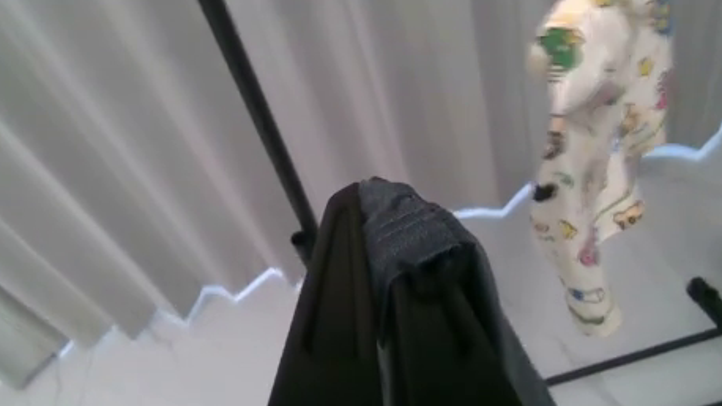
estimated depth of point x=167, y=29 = 99.0 cm
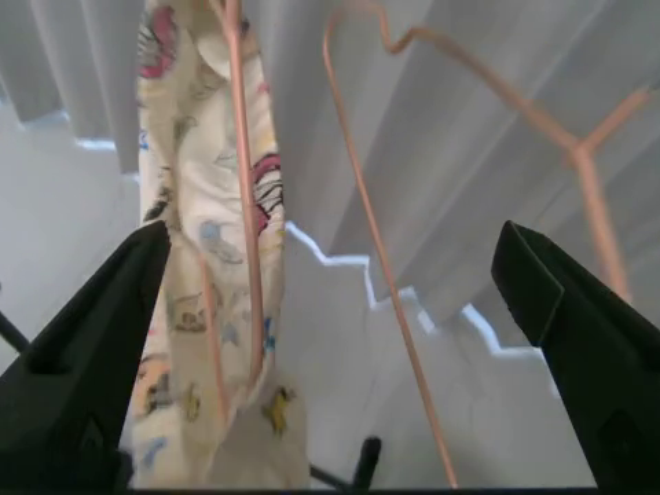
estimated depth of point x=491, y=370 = 117.7 cm
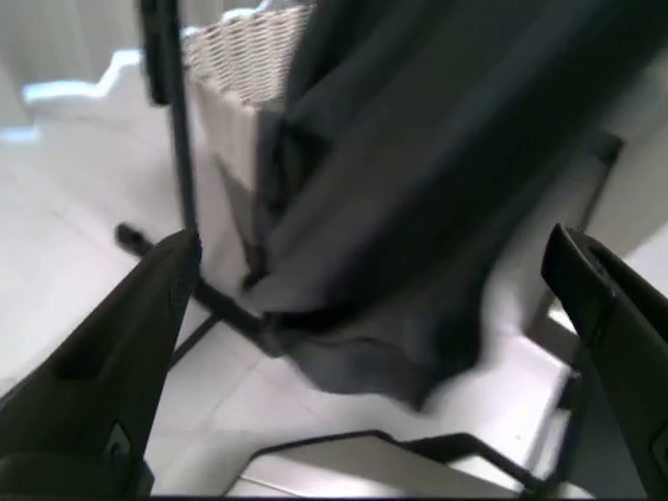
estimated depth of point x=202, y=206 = 94.5 cm
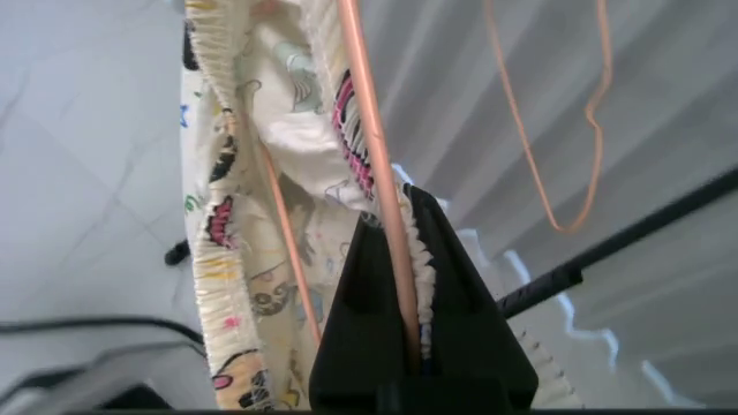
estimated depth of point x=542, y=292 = 58.5 cm
